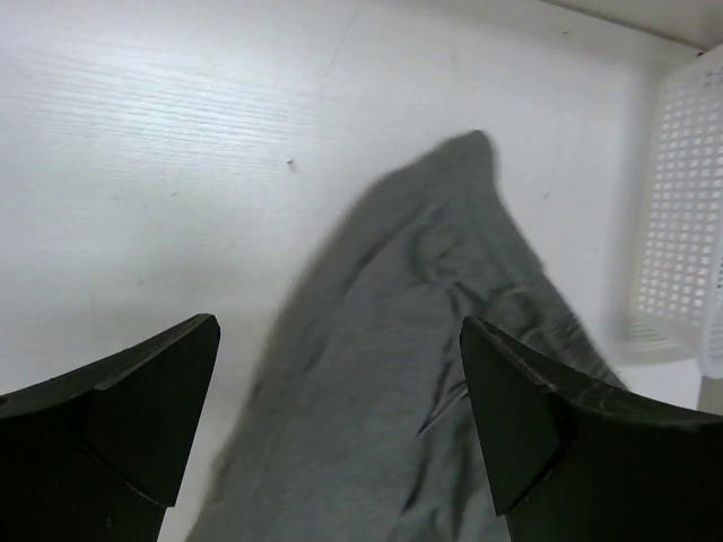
Q: Between the point at (711,256) and the point at (216,524), which is at greater depth?
A: the point at (711,256)
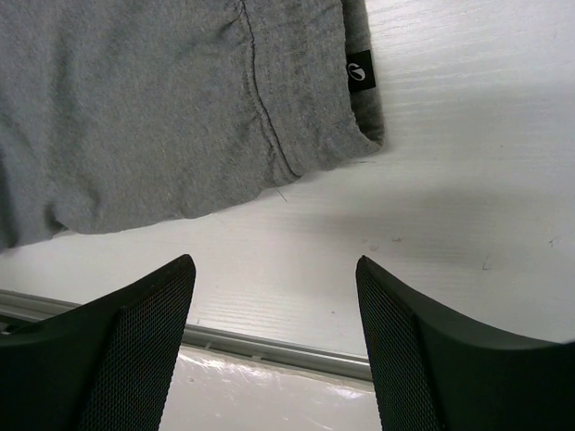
Q: Between the point at (420,65) and the point at (385,218), which is at greater depth?
A: the point at (385,218)
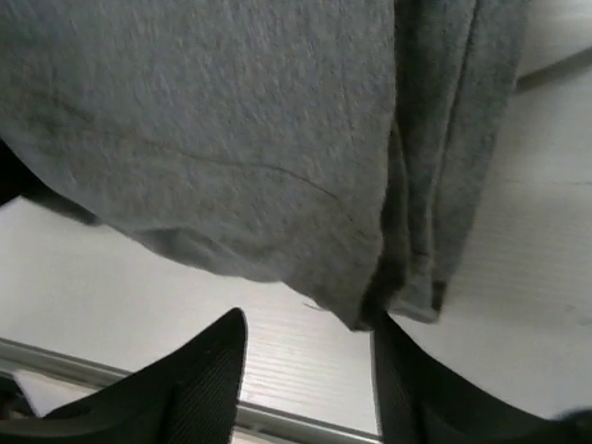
Q: Between the point at (545,357) and the point at (100,412), which is at greater depth?
A: the point at (545,357)
